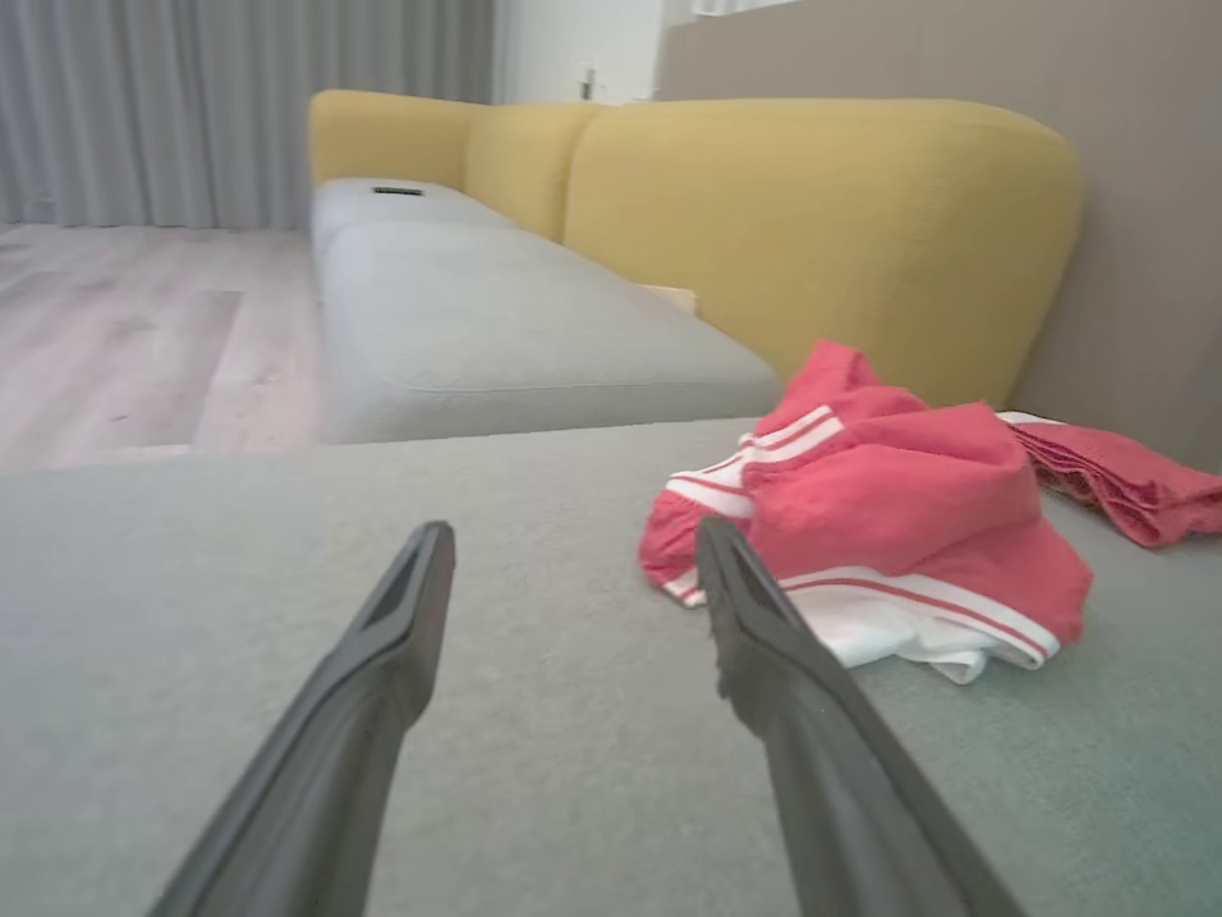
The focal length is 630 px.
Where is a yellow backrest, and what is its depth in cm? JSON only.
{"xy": [858, 224], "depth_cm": 75.5}
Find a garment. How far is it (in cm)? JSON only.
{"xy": [874, 486], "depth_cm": 27.3}
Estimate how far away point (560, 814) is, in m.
0.209
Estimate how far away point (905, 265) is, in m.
0.721
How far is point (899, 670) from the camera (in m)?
0.280
